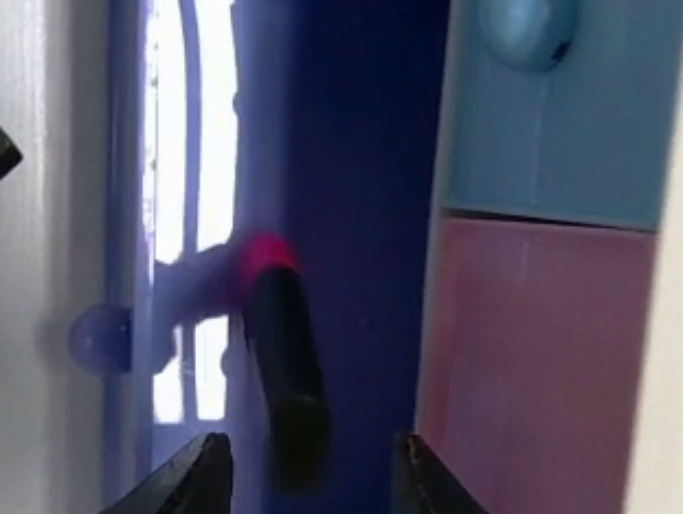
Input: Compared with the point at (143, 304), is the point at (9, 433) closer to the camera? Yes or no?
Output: no
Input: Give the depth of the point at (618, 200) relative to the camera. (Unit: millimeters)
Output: 145 millimetres
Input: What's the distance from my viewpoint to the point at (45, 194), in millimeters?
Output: 251 millimetres
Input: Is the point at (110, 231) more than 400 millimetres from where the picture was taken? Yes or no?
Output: no
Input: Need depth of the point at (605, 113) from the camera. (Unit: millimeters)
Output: 151 millimetres
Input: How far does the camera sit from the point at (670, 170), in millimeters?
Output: 135 millimetres
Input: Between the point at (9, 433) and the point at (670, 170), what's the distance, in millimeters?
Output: 202 millimetres
